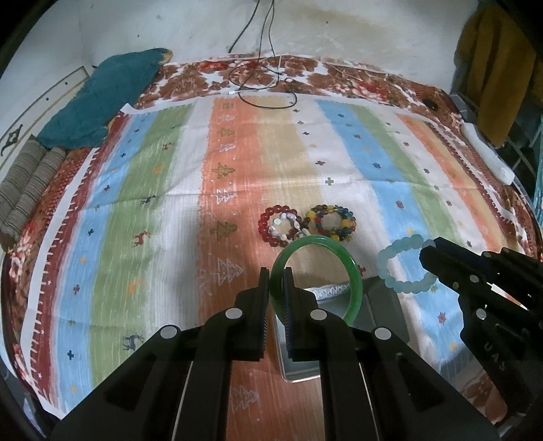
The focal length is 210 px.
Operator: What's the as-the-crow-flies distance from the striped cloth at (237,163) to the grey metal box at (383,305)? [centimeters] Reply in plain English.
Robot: As the crow flies, the striped cloth at (237,163) to the grey metal box at (383,305) is 35.2 centimeters.
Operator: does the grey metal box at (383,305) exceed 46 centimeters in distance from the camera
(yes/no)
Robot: no
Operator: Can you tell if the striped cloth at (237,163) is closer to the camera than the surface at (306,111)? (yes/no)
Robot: yes
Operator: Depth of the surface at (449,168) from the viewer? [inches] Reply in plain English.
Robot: The estimated depth of the surface at (449,168) from the camera is 19.0 inches.
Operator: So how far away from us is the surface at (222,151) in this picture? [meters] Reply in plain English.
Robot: The surface at (222,151) lies at roughly 0.404 meters from the camera.
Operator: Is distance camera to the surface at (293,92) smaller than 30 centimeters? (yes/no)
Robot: no
